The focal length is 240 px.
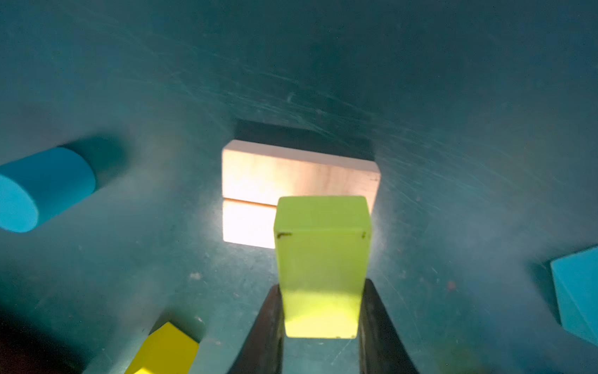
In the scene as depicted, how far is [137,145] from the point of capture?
0.428ft

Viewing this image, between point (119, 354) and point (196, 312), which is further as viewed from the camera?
point (119, 354)

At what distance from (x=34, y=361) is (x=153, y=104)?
23.0 cm

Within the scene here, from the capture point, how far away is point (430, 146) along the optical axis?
4.49 inches

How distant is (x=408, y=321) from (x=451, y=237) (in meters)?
0.068

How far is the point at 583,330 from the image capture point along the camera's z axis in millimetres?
134

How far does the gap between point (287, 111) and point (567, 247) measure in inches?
6.94

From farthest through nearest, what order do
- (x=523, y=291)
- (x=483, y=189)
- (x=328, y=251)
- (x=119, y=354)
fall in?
1. (x=119, y=354)
2. (x=523, y=291)
3. (x=483, y=189)
4. (x=328, y=251)

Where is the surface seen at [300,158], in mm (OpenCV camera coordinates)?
(1, -13, 112)

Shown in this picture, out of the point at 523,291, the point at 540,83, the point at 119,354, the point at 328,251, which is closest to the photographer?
the point at 328,251

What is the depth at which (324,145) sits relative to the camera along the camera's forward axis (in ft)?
0.392

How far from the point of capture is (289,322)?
9.4 centimetres

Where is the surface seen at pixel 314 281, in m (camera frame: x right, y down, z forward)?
(0.005, 0.029, 0.082)

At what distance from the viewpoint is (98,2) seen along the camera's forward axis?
102 mm

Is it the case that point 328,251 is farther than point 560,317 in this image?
No

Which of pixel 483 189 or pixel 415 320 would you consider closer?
pixel 483 189

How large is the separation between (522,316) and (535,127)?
0.407ft

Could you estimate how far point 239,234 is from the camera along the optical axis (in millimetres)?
130

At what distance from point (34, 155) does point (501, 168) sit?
23.7 centimetres

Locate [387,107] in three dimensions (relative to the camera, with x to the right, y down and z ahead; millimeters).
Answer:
(43, -36, 108)

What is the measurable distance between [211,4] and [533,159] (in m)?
0.168

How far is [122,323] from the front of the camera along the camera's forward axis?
0.644 feet

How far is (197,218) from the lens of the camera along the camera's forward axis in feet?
0.484
